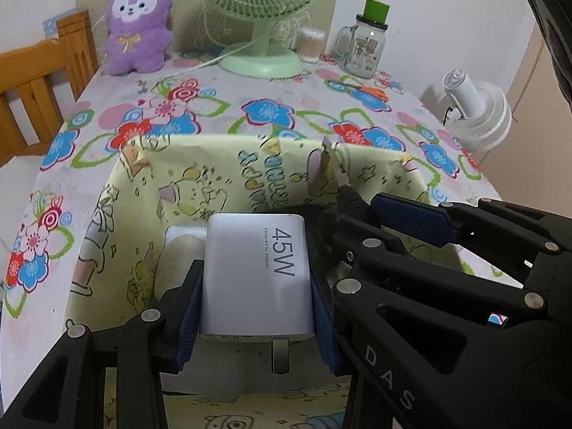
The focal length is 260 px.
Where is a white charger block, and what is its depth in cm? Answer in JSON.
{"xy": [256, 288], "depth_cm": 9.8}
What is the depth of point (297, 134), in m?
0.317
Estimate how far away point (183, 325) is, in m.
0.074
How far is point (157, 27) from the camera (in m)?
0.374
